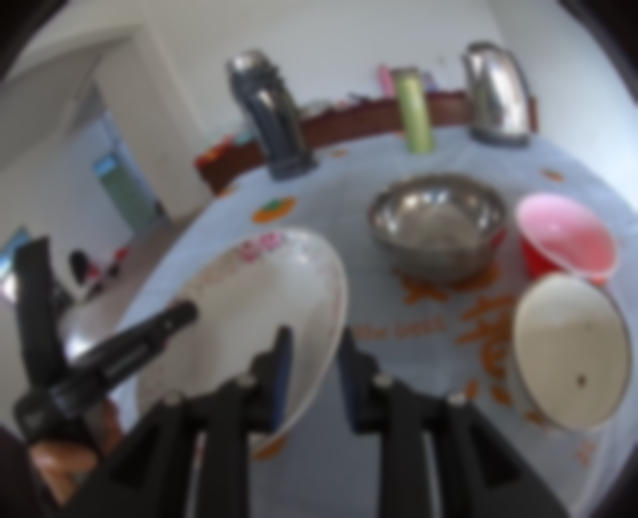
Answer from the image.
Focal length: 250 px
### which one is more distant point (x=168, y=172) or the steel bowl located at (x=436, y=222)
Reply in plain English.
It would be point (x=168, y=172).

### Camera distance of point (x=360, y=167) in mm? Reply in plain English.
Around 454 millimeters.

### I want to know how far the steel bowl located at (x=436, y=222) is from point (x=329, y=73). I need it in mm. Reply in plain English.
About 2496 millimeters.

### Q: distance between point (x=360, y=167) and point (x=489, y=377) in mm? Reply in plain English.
Roughly 437 millimeters.

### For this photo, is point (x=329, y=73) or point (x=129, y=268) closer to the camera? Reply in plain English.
Closer: point (x=329, y=73)

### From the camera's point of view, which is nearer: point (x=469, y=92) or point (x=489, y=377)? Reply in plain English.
Point (x=489, y=377) is closest.

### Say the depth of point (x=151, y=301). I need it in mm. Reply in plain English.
366 millimeters, roughly.

